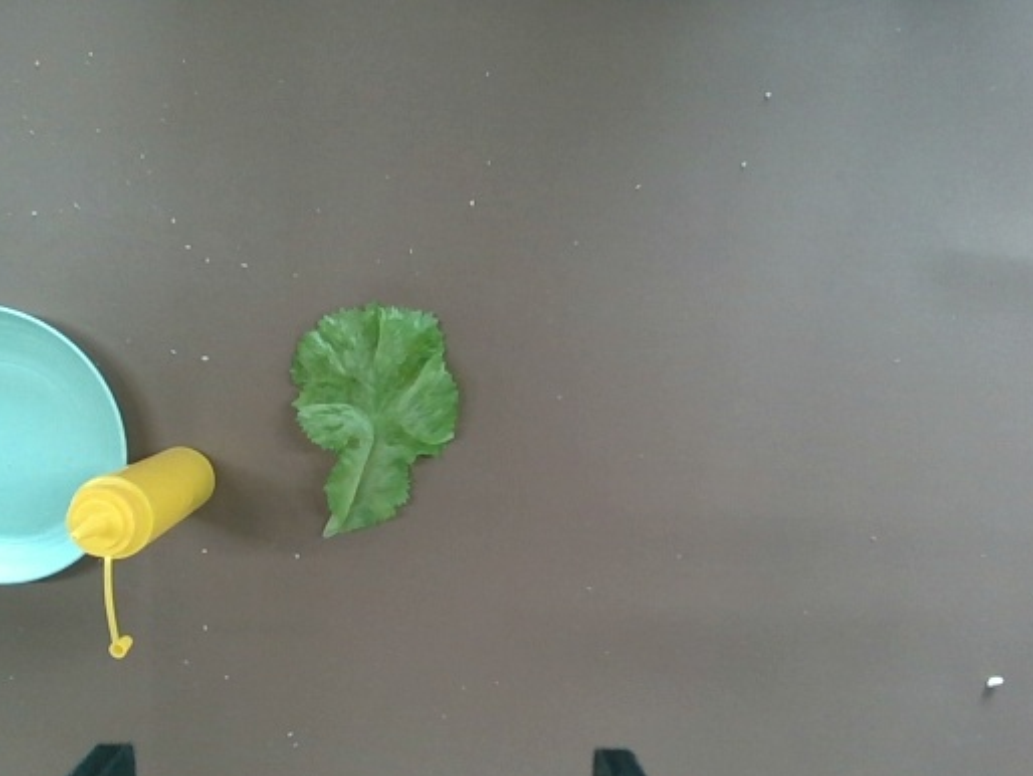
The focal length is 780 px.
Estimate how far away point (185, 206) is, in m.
0.533
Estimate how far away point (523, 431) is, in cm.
55.9
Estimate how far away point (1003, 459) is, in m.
0.558
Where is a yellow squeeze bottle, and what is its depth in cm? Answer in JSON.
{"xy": [125, 509], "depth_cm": 42.0}
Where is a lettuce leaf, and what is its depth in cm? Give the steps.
Position in the image: (374, 401)
Endpoints: (355, 309), (400, 505)
Size in pixels = √((400 - 355)² + (505 - 309)²) = 201 px
Actual size ≈ 14.2 cm
Distance = focal length × actual size / size in pixels = 780 × 14.2 / 201 = 55.1 cm
